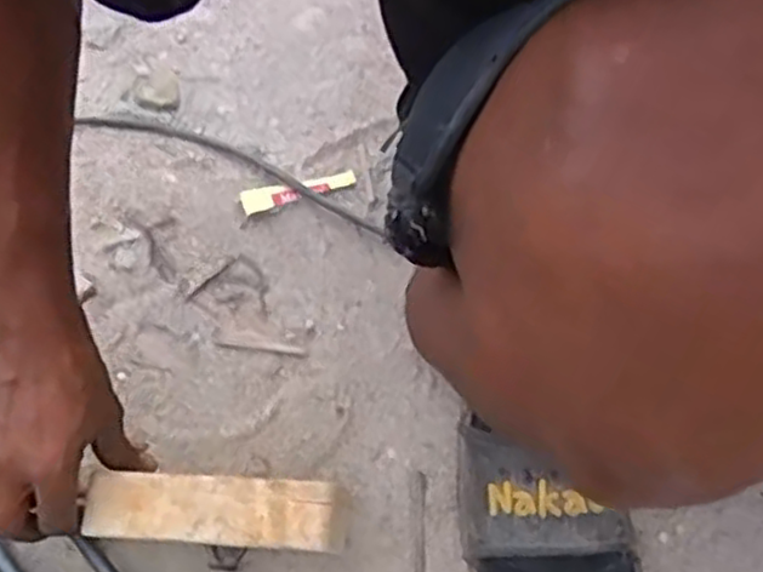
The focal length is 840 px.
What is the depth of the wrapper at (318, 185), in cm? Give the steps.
Endpoints: (241, 204), (354, 172)
Physical size ≈ 9.6 cm
Size in the image = √((354 - 241)² + (204 - 172)²) = 117 px
Distance from the camera = focal length · physical size / size in the image = 840 · 9.6 / 117 = 68.9 cm
